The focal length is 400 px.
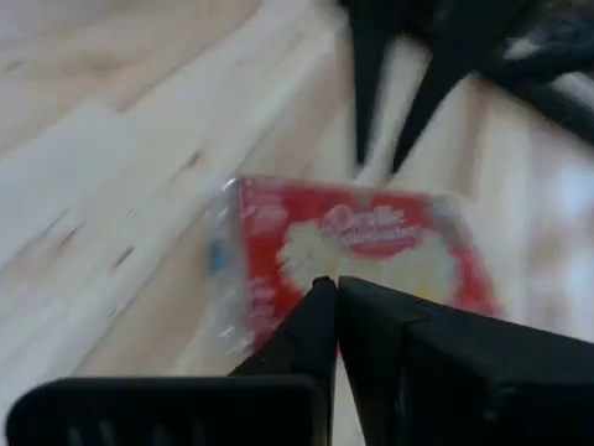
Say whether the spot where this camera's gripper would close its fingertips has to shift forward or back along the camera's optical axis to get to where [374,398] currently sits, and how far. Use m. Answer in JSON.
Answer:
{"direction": "back", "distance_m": 0.042}

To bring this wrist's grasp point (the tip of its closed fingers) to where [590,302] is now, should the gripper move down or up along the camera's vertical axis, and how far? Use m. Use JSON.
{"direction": "down", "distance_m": 0.045}

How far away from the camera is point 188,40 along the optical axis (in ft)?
1.07

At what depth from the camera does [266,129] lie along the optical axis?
0.30 metres

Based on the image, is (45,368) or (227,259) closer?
(45,368)

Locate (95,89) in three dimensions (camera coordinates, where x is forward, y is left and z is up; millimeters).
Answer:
(260, 131, 87)

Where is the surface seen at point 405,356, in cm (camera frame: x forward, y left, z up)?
(6.1, -1.7, -2.0)

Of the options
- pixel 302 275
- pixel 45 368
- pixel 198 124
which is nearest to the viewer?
pixel 45 368

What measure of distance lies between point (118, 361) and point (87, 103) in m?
0.16

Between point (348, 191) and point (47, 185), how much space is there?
178 mm

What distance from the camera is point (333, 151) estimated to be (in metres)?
0.31

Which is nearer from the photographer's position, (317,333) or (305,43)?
(317,333)

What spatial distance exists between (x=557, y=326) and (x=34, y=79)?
0.40 meters

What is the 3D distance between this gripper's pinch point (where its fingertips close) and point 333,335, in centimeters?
3.5

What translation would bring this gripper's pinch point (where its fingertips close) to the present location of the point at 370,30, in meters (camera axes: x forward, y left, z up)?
(0.067, -0.022, 0.105)

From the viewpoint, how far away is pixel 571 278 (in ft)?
1.09

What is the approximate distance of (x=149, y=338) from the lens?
0.19 m

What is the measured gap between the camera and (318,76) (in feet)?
1.20

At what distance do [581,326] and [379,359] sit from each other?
317 millimetres

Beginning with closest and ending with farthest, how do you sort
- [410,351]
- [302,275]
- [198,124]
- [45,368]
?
[410,351]
[45,368]
[302,275]
[198,124]

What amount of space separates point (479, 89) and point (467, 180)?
0.592 feet

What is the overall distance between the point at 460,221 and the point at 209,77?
0.23 meters

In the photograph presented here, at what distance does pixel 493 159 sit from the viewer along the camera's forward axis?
394 mm

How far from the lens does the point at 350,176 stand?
0.30 meters

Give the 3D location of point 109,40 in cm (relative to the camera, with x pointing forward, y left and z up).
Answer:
(29.1, 13.7, 13.3)

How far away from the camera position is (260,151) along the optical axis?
0.28 m

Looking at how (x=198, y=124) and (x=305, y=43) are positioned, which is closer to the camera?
(x=198, y=124)
